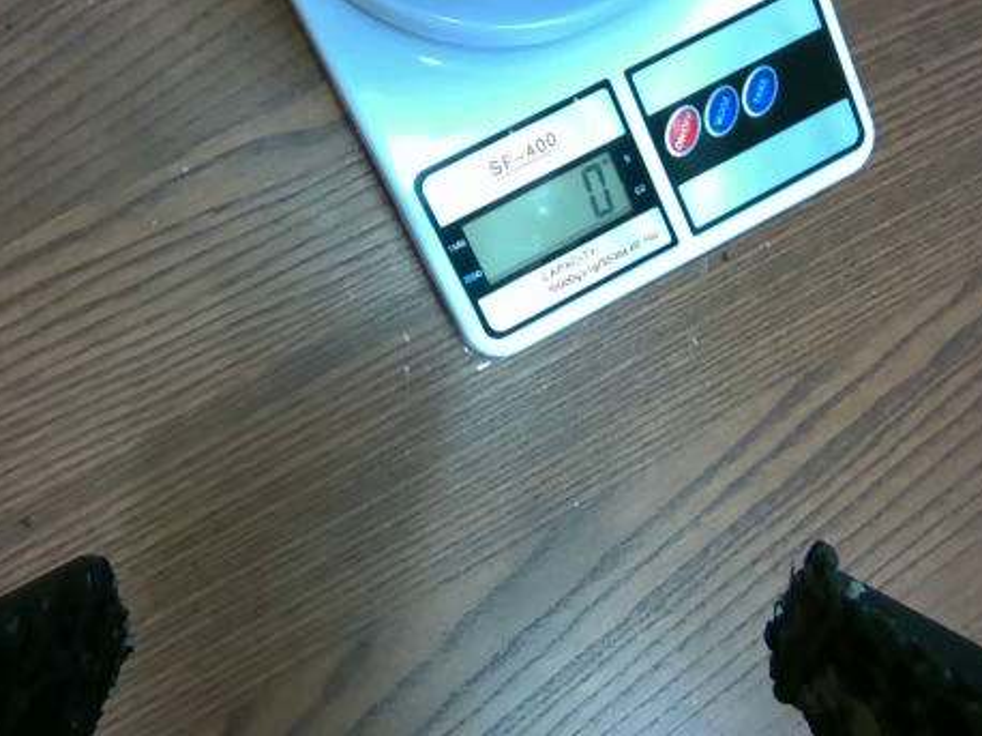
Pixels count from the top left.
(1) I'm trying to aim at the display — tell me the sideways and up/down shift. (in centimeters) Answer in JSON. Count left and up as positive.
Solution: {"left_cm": -3.5, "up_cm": 1.9}
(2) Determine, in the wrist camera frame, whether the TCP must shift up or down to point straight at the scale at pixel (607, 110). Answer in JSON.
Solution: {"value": "up"}
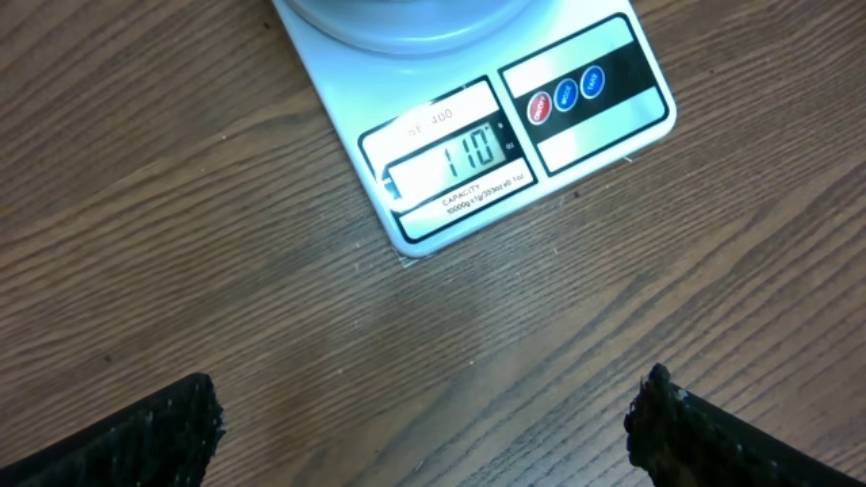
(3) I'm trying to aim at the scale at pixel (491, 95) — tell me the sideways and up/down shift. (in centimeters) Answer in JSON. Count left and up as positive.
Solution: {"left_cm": -2.7, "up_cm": 4.5}
